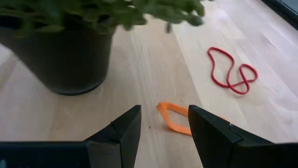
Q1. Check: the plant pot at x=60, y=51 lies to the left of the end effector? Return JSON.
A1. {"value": true}

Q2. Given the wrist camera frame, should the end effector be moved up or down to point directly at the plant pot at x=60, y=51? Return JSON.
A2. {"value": "up"}

